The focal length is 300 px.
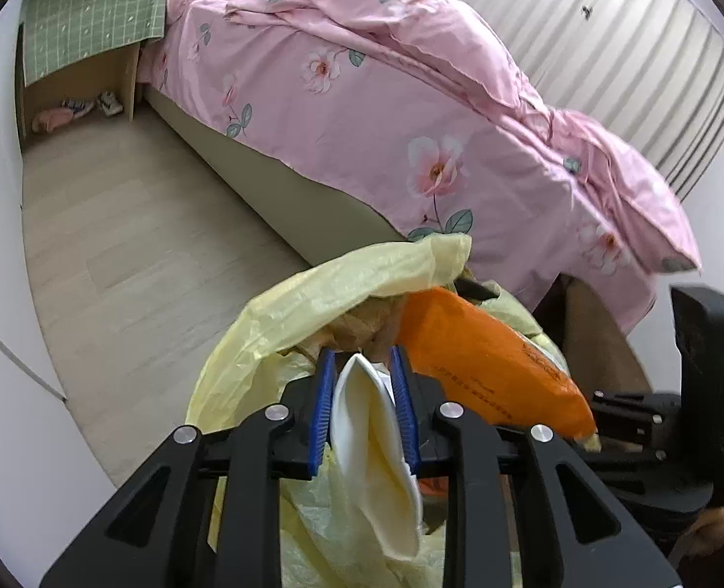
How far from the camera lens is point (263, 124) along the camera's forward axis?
23.68 inches

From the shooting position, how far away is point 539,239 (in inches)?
16.11

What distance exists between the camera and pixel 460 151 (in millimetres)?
418

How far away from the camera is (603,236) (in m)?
0.344

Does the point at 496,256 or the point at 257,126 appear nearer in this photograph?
the point at 496,256

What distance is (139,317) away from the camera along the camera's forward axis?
0.536m

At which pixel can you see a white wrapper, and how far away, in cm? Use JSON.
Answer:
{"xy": [377, 460], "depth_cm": 10.0}

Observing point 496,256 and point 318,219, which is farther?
point 318,219

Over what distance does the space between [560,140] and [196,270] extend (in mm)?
822

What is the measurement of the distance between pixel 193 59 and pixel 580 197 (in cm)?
108.0

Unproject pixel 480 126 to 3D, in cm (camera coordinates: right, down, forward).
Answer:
(18.2, -25.3, 38.0)

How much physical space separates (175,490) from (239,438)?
0.023 metres

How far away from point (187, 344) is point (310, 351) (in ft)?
1.874

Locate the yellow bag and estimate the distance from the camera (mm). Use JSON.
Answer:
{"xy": [323, 294], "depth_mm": 119}

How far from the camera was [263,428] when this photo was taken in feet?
0.229

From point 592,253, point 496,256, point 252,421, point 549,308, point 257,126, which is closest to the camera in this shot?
point 252,421

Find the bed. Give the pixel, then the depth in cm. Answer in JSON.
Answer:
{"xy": [362, 118], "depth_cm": 47.5}

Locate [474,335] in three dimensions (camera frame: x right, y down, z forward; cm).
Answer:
(6.1, 2.3, 15.4)

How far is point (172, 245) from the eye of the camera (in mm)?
666

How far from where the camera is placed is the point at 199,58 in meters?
0.598
